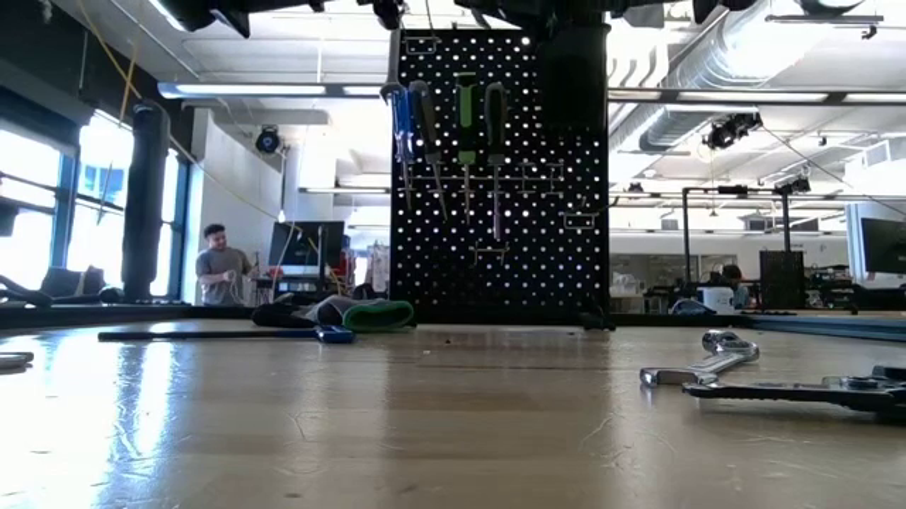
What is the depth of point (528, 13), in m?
0.400
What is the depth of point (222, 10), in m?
0.382
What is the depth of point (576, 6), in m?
0.382
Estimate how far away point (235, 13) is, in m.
0.391
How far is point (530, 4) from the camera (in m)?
0.373
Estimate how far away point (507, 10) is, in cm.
39.9
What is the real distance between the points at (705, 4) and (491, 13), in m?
0.173
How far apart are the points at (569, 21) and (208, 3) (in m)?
0.318
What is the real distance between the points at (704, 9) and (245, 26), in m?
0.388
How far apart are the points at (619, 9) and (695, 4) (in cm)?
6.2
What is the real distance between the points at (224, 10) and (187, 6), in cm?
4.0
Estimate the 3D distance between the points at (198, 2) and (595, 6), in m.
0.337
